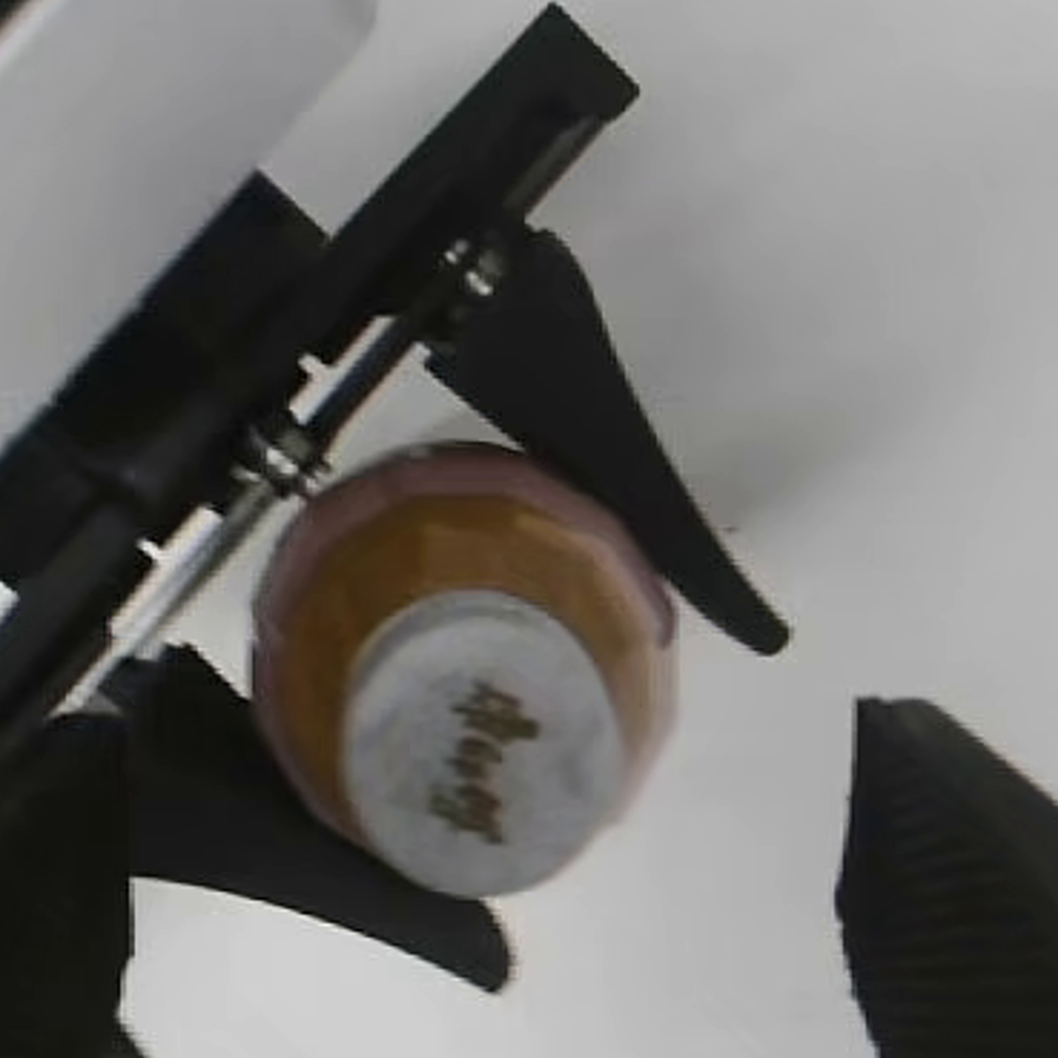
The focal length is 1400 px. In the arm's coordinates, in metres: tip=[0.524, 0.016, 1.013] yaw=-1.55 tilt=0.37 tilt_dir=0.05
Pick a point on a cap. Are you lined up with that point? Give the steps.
Cap: pixel (474, 744)
Where the gripper would land: (492, 755)
Error right in the picture ≈ -0.001 m
Error up in the picture ≈ 0.001 m
Picture right, in the arm's axes = (cos(yaw), sin(yaw)) = (cos(-1.55), sin(-1.55)) = (0.021, -1.000)
Picture up, in the arm's axes = (-sin(yaw), cos(yaw)) = (1.000, 0.021)
Move = error right * picture right + error up * picture up = -0.001 * (0.021, -1.000) + 0.001 * (1.000, 0.021) = (0.001, 0.001) m
Target = tip + move = (0.524, 0.016) + (0.001, 0.001) = (0.525, 0.017) m
Distance to move = sqrt(0.001^2 + 0.001^2) = 0.001 m
Lined up (within 0.02 m)? 0.001 < 0.02, so yes
